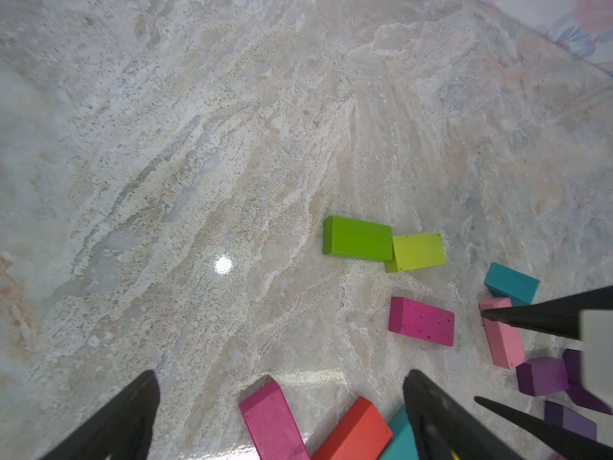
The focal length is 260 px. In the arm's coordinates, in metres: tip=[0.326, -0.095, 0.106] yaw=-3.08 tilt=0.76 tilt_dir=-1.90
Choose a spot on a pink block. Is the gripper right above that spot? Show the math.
Pink block: at (501, 334)
Where the gripper would land: (238, 340)
Offset right in the image ≈ 0.258 m
Offset up in the image ≈ -0.008 m (measured parallel to the ground, though from here the point appears above the landing spot)
Image right, in the arm's axes = (cos(yaw), sin(yaw)) = (cos(-3.08), sin(-3.08)) = (-0.998, -0.062)
Image up, in the arm's axes = (-sin(yaw), cos(yaw)) = (0.062, -0.998)
Move = offset right · image right + offset up · image up = 0.258 · (-0.998, -0.062) + (-0.008) · (0.062, -0.998) = (-0.258, -0.008) m
Target = tip + move = (0.326, -0.095) + (-0.258, -0.008) = (0.068, -0.103) m
Distance to move = √((-0.258)² + (-0.008)²) = 0.258 m
Lined up (within 0.02 m)? 0.258 ≥ 0.02, so no
